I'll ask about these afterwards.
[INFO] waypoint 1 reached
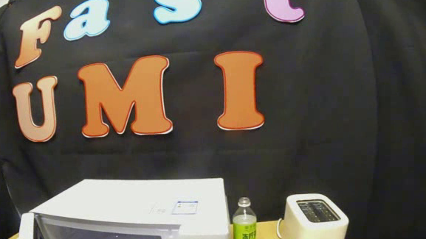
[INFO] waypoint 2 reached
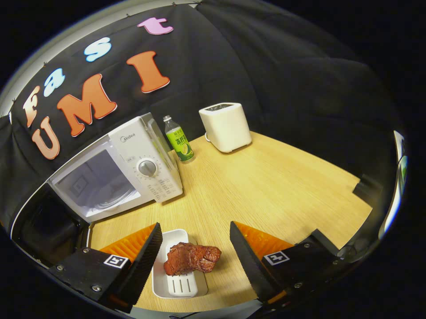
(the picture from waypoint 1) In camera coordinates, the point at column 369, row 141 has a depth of 82.1 cm.
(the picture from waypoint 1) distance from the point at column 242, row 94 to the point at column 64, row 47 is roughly 80.2 cm
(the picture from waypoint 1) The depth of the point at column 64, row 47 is 84.2 cm.
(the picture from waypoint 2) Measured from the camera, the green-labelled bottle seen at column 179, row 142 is 48.7 cm away.
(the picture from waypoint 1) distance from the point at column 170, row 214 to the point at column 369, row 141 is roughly 85.9 cm
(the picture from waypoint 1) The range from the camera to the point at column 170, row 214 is 38.6 cm.
